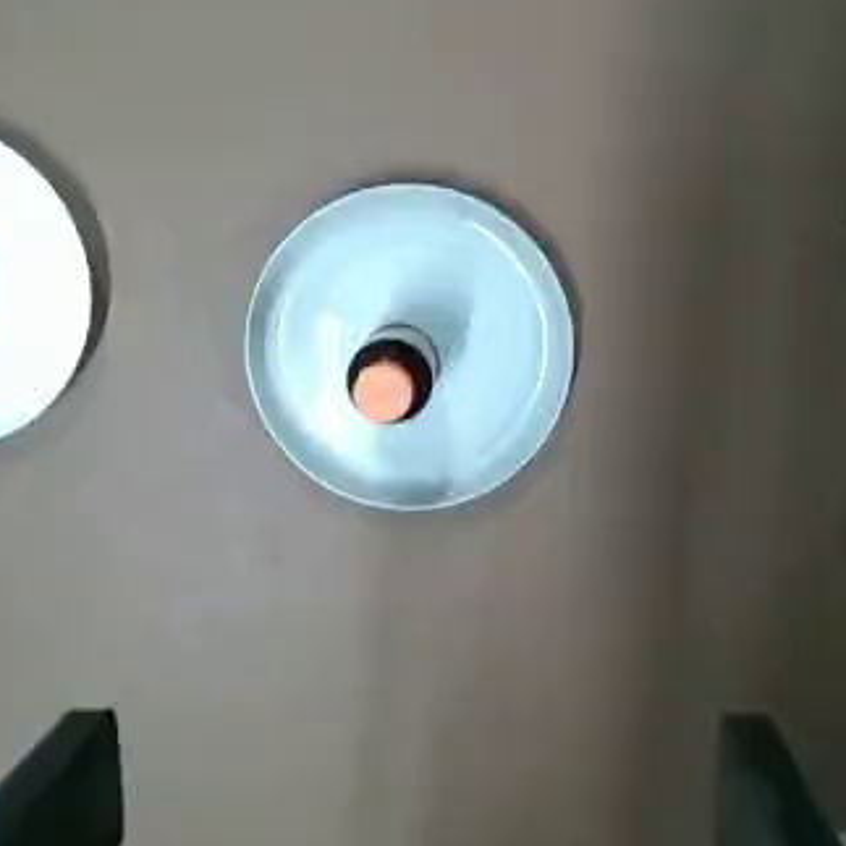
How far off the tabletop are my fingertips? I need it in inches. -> The tips are 17.4 inches up.
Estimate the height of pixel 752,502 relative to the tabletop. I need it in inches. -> Its height is 0.0 inches.
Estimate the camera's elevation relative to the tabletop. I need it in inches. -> The camera is at 23.0 inches.
